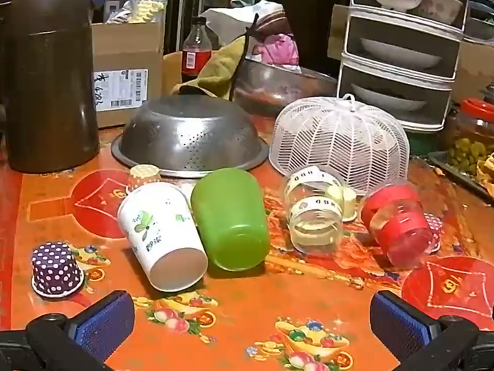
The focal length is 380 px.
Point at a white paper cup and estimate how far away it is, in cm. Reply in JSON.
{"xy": [162, 236], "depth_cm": 29.1}
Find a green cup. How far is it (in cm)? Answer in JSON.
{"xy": [231, 218], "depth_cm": 32.5}
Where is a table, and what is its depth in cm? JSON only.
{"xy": [252, 362], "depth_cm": 26.2}
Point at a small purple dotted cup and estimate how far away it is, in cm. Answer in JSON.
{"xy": [57, 269], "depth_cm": 28.0}
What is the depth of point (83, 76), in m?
0.482
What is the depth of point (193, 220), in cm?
32.7
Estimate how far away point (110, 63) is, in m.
0.599
